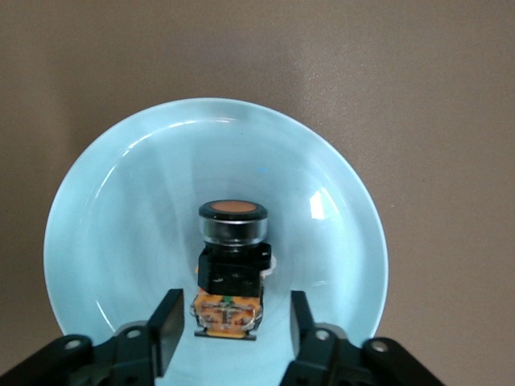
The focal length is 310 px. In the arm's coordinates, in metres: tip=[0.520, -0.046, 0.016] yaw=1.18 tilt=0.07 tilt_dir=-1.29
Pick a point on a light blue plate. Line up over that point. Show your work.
Light blue plate: at (124, 240)
Where the gripper would land: (239, 307)
Gap right in the image ≈ -0.067 m
Gap up in the image ≈ 0.032 m
Image right, in the arm's axes = (cos(yaw), sin(yaw)) = (cos(1.18), sin(1.18)) = (0.381, 0.925)
Image up, in the arm's axes = (-sin(yaw), cos(yaw)) = (-0.925, 0.381)
Move = gap right × image right + gap up × image up = -0.067 × (0.381, 0.925) + 0.032 × (-0.925, 0.381) = (-0.055, -0.050) m
Target = tip + move = (0.520, -0.046) + (-0.055, -0.050) = (0.465, -0.096) m
Length of the move = √((-0.055)² + (-0.050)²) = 0.074 m
Already lined up (within 0.02 m)? 0.074 ≥ 0.02, so no
